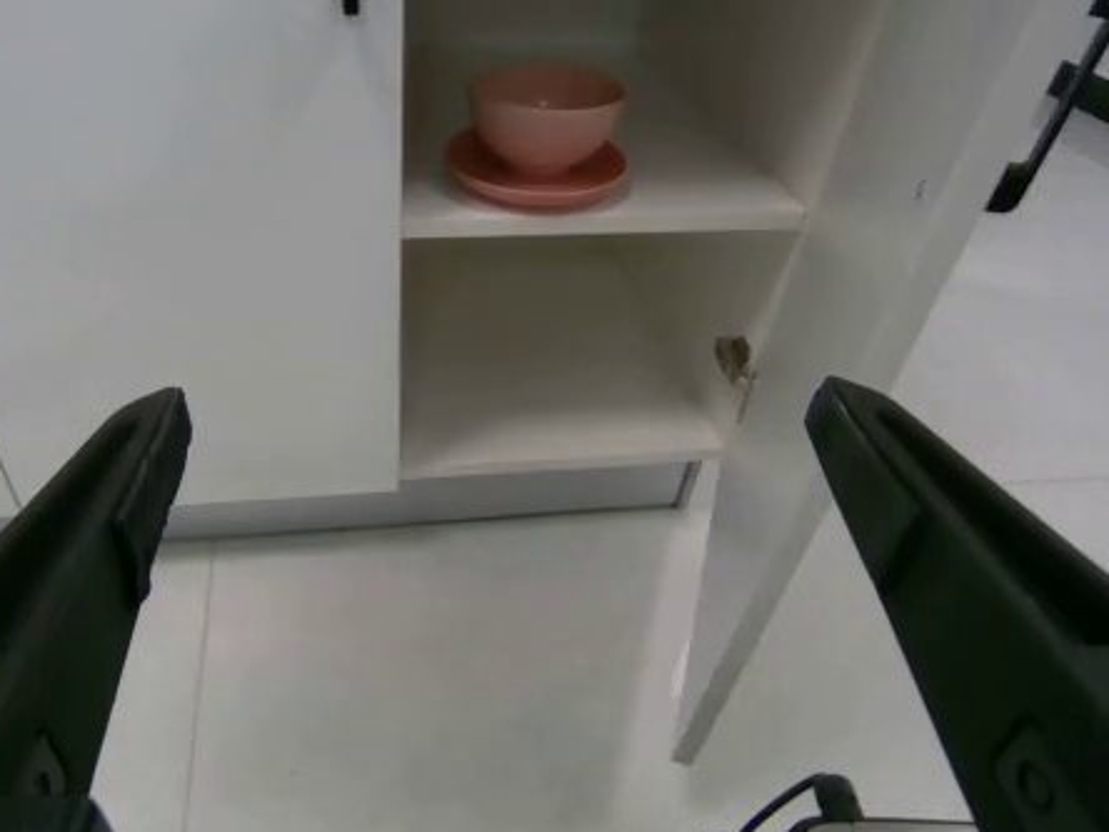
Looking through the camera, the pale pink bowl is about 27.6in away.
The pale pink bowl is approximately 4.9in in width.
